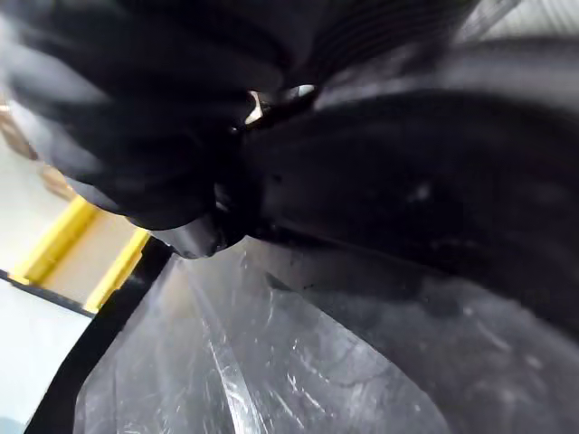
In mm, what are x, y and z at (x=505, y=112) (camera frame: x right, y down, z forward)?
(48, -25, 59)

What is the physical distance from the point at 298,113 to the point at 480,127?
46 millimetres

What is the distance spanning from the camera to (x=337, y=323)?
8.1 centimetres

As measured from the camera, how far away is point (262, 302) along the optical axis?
10.6cm

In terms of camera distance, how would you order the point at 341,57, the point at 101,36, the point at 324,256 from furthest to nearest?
the point at 324,256 > the point at 341,57 > the point at 101,36

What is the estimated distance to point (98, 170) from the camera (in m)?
0.044

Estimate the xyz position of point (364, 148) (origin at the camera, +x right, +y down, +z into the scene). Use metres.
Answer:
(0.016, -0.016, 0.056)

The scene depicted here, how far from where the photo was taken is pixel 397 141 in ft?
0.229

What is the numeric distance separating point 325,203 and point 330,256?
16mm

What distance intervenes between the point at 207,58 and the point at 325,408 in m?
0.084

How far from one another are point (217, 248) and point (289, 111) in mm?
43

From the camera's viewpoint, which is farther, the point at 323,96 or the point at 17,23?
the point at 323,96

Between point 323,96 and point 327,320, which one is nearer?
point 323,96

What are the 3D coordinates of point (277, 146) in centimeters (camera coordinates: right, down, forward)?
(-0.1, -1.9, 6.5)

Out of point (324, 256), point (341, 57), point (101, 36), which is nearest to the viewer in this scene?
point (101, 36)

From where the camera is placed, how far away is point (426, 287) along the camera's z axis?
0.064 meters

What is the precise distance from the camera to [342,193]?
6.6 cm

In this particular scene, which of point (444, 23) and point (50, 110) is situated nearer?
point (50, 110)

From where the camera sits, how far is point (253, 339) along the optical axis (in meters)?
0.104

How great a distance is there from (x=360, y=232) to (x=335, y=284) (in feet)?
0.057

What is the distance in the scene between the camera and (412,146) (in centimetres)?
6.9

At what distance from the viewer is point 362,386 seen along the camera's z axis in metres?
0.070

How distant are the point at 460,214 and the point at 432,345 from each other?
32mm
